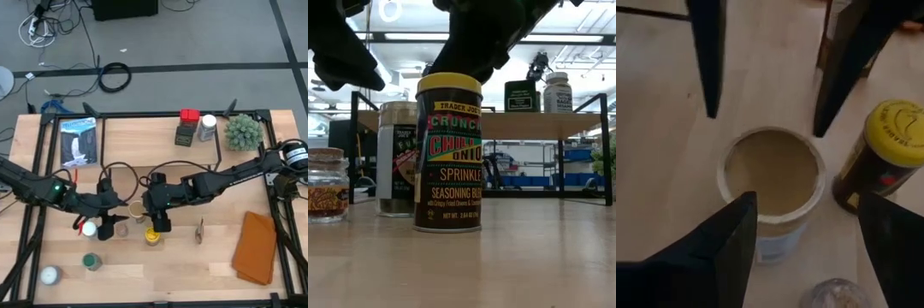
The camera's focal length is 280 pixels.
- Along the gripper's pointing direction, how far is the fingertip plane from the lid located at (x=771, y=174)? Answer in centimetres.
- 5.4 cm
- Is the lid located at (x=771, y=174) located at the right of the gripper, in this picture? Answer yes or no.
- no
